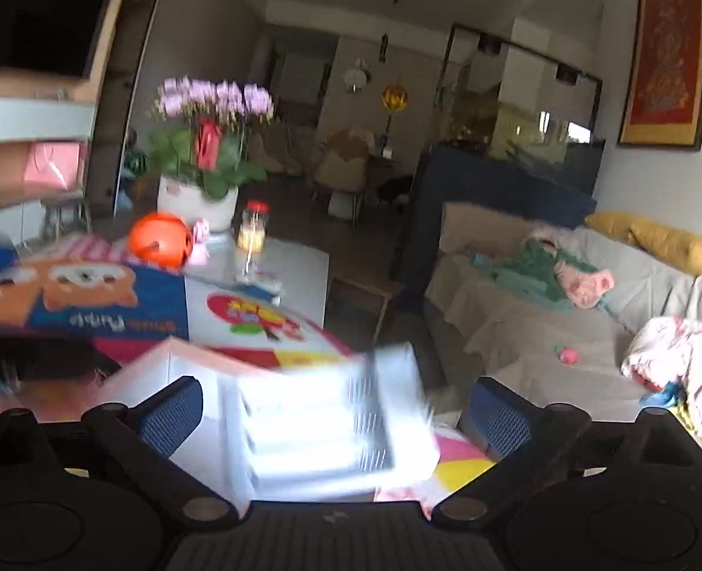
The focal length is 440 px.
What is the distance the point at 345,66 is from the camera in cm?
515.4

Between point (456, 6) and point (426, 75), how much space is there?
4.293ft

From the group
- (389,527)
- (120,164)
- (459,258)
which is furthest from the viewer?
(120,164)

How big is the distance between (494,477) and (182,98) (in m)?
1.288

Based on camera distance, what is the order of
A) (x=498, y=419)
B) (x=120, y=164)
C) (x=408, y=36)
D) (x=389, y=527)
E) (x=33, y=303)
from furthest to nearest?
(x=408, y=36), (x=120, y=164), (x=33, y=303), (x=498, y=419), (x=389, y=527)

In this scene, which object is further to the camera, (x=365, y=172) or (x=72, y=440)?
(x=365, y=172)

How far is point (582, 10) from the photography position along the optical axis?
2.411m

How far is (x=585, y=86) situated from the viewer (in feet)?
7.304

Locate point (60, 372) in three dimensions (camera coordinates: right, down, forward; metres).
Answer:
(-0.208, 0.063, 0.259)

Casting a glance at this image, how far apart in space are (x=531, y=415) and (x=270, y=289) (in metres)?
0.920

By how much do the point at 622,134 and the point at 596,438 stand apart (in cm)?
243.9

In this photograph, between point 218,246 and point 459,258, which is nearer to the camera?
point 218,246

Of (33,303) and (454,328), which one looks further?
(454,328)

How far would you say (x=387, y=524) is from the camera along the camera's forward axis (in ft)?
0.177

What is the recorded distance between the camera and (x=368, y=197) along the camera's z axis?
14.291ft

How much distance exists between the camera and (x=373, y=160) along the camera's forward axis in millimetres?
3960

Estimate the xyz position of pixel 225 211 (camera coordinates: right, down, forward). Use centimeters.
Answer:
(-36.7, -21.7, 122.7)

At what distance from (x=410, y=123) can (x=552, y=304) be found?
436.4cm

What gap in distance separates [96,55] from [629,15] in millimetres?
3137

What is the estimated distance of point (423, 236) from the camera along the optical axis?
2136mm

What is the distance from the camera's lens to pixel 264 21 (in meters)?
4.821

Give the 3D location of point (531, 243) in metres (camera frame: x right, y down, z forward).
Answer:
(0.685, -0.155, 1.554)

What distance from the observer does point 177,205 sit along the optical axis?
1.162 meters
